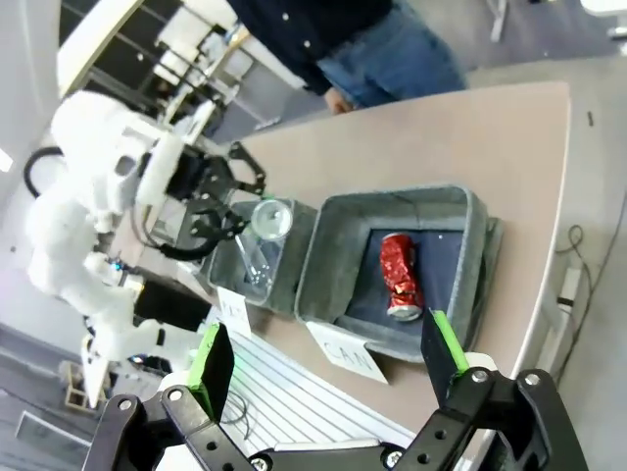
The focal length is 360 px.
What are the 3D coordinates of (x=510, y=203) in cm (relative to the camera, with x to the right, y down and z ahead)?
(28.4, -5.9, 44.2)

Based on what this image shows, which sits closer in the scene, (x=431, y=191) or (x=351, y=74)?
(x=431, y=191)

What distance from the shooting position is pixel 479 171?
506mm

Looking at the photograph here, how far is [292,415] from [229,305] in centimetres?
30.2

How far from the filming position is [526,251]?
0.398 metres

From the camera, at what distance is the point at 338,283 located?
2.059 feet

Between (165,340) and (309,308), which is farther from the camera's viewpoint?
(165,340)

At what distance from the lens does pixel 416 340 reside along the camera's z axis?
485 millimetres

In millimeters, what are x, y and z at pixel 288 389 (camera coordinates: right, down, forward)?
(-47, 350, 829)

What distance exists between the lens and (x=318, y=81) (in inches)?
36.88

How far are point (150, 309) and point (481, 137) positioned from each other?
1996 mm

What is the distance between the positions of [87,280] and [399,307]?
766mm

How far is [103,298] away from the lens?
2.814ft

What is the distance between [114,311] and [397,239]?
0.795 meters

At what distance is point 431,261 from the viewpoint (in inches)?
20.06

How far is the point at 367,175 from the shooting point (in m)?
0.760

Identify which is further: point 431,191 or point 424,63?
point 424,63

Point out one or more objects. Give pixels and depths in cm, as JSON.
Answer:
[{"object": "red can", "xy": [399, 276], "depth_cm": 50.2}, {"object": "basket", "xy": [339, 249], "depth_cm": 62.9}]
